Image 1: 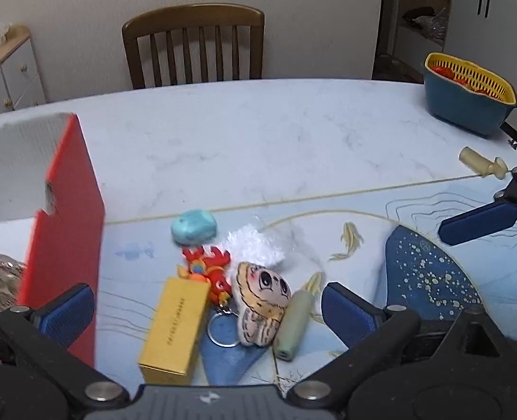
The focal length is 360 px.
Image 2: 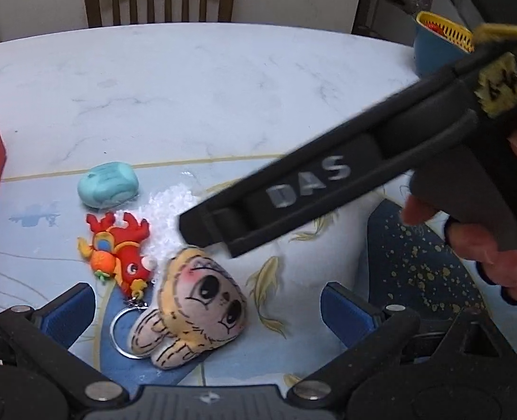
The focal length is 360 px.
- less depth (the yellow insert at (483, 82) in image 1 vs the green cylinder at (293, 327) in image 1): green cylinder
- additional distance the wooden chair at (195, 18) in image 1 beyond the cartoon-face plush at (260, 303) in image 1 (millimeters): 761
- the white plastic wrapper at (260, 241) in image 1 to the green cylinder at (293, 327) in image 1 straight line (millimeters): 85
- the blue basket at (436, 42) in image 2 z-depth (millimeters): 382
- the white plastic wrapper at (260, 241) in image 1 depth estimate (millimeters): 293
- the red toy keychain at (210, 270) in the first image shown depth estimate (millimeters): 267
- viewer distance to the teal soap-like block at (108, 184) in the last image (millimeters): 203
